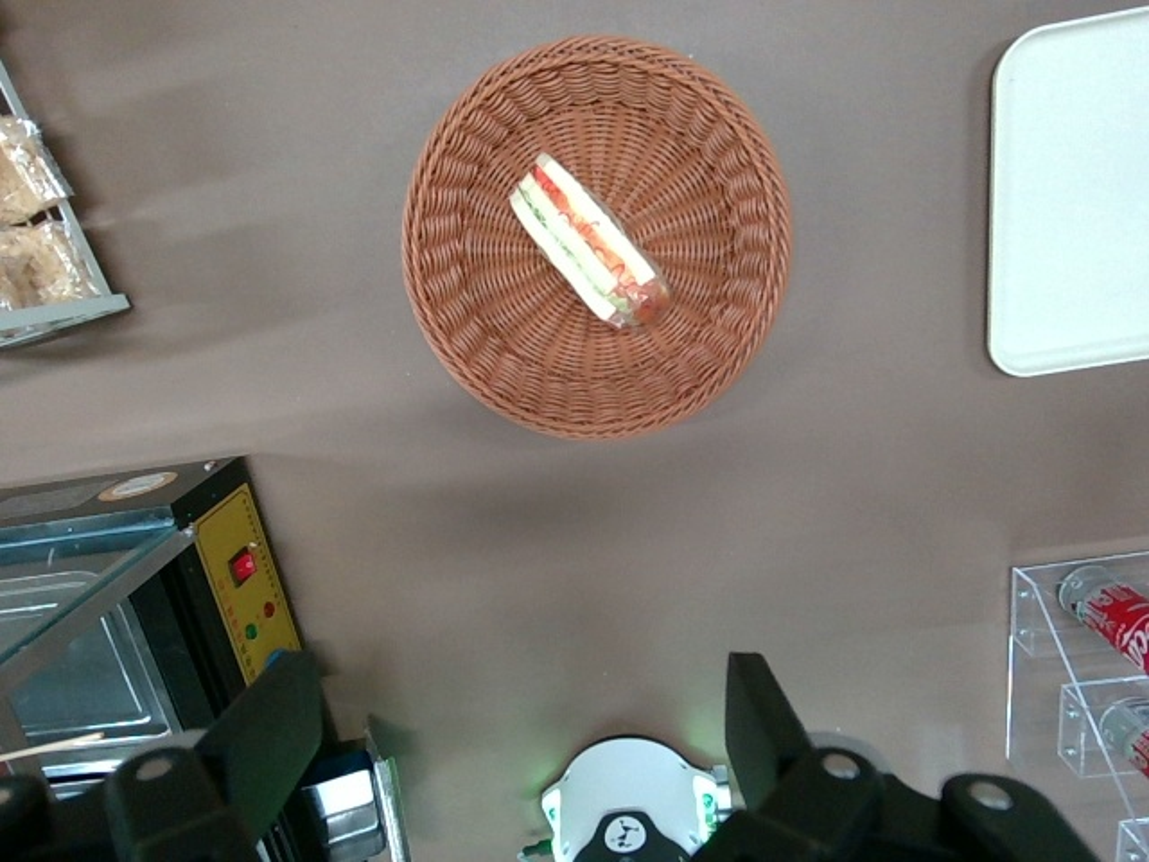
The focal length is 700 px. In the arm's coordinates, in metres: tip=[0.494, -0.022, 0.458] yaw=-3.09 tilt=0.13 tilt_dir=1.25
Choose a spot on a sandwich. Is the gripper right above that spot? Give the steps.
Sandwich: pixel (587, 241)
Spot straight below the gripper: (586, 351)
Error right in the image ~ 0.005 m
Error up in the image ~ 0.092 m
Image right, in the arm's axes = (cos(yaw), sin(yaw)) = (cos(-3.09), sin(-3.09)) = (-0.999, -0.052)
Image up, in the arm's axes = (-sin(yaw), cos(yaw)) = (0.052, -0.999)
Move = error right * image right + error up * image up = 0.005 * (-0.999, -0.052) + 0.092 * (0.052, -0.999) = (0.000, -0.092) m
Goal = tip + move = (0.494, -0.022) + (0.000, -0.092) = (0.494, -0.114) m
Distance to move = sqrt(0.000**2 + (-0.092)**2) = 0.092 m
Lined up (within 0.02 m)? 0.092 >= 0.02, so no
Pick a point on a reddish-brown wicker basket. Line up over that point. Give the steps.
Reddish-brown wicker basket: pixel (467, 324)
Spot straight below the gripper: (586, 351)
Error right in the image ~ -0.098 m
Error up in the image ~ 0.027 m
Image right, in the arm's axes = (cos(yaw), sin(yaw)) = (cos(-3.09), sin(-3.09)) = (-0.999, -0.052)
Image up, in the arm's axes = (-sin(yaw), cos(yaw)) = (0.052, -0.999)
Move = error right * image right + error up * image up = -0.098 * (-0.999, -0.052) + 0.027 * (0.052, -0.999) = (0.099, -0.022) m
Goal = tip + move = (0.494, -0.022) + (0.099, -0.022) = (0.593, -0.044) m
Distance to move = sqrt(0.099**2 + (-0.022)**2) = 0.101 m
Lined up to begin with (within 0.02 m)? 0.101 >= 0.02, so no
